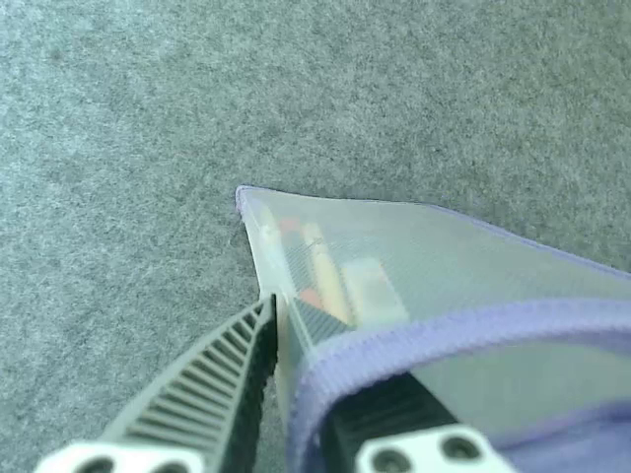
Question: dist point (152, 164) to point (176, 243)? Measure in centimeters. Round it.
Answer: Around 5 centimeters, point to point.

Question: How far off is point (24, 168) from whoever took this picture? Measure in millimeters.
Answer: Roughly 248 millimeters from the viewpoint.

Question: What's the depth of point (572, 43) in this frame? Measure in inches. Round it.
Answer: Looks like 14 inches.

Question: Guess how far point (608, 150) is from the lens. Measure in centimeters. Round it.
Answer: I'd say 36 centimeters.

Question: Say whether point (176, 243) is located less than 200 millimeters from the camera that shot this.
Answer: No

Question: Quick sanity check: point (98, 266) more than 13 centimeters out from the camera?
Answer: Yes

